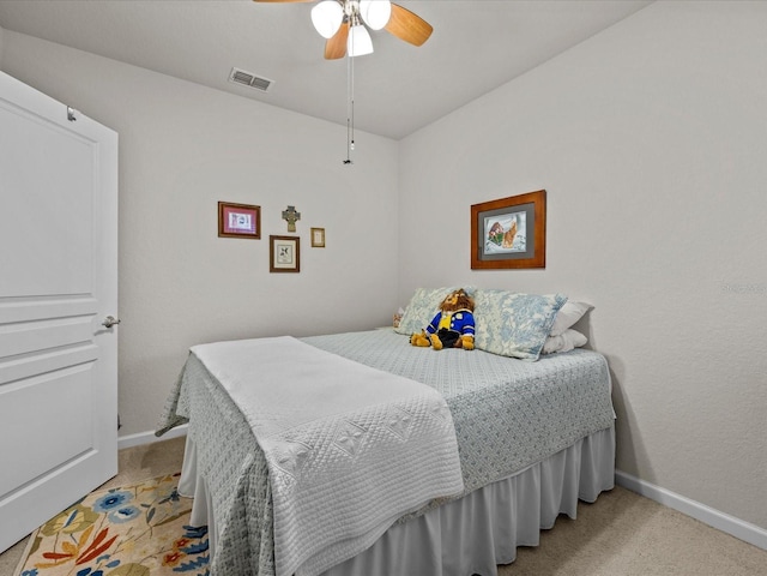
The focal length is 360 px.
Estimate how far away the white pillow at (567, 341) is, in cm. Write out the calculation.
Opposite edges: (541, 352), (586, 336)
Real size ≈ 27.3 cm
Size in the image = √((586 − 541)² + (352 − 336)²) = 48 px
Depth = focal length × real size ÷ size in the image = 360 × 27.3 ÷ 48 = 204.8 cm
